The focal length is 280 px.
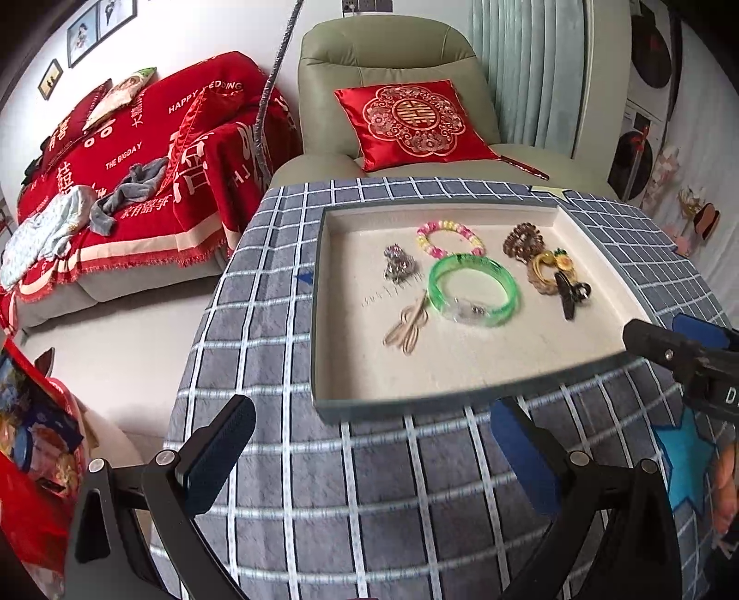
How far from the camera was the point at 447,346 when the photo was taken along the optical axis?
0.197 metres

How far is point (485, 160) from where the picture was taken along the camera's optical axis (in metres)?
0.695

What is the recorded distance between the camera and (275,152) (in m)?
1.001

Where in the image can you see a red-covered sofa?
[139, 153]

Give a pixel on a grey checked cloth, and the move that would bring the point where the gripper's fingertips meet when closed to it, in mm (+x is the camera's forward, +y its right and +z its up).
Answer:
(370, 508), offset (2, -1, -73)

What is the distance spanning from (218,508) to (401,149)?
0.820 meters

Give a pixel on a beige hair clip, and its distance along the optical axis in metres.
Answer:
[409,326], 0.209 metres

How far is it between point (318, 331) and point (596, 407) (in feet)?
0.695

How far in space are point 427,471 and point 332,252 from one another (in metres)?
0.212

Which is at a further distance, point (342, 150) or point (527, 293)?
point (342, 150)

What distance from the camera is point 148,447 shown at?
630 mm

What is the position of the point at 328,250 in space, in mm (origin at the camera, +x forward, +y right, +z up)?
(269, -43, 63)

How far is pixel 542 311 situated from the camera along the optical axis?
0.213m

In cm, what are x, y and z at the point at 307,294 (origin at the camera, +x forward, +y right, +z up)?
(24.5, -5.7, 1.9)

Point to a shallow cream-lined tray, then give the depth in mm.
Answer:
(462, 365), 187 mm

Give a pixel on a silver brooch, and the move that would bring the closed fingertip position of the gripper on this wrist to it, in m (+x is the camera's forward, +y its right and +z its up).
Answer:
[400,268], offset (0.115, 0.024, 0.076)

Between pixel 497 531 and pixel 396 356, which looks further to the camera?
pixel 396 356

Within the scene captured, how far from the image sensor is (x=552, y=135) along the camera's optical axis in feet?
2.435

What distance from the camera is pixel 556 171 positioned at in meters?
0.635

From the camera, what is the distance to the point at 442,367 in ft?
0.613

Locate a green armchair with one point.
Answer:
(393, 56)

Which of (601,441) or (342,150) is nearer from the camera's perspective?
(601,441)
